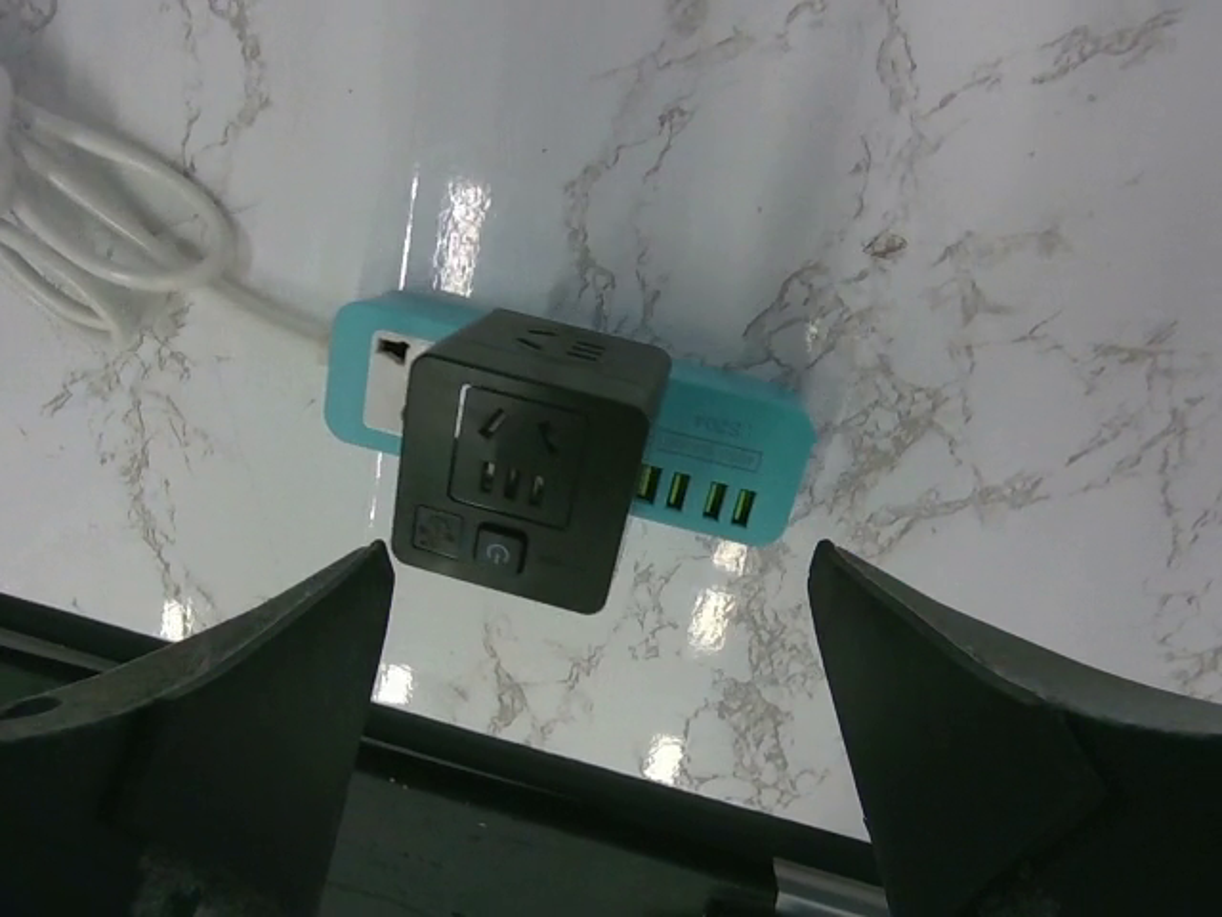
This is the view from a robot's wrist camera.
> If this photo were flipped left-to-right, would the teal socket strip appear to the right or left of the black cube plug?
Left
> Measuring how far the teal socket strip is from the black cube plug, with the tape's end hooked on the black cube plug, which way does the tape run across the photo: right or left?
Right
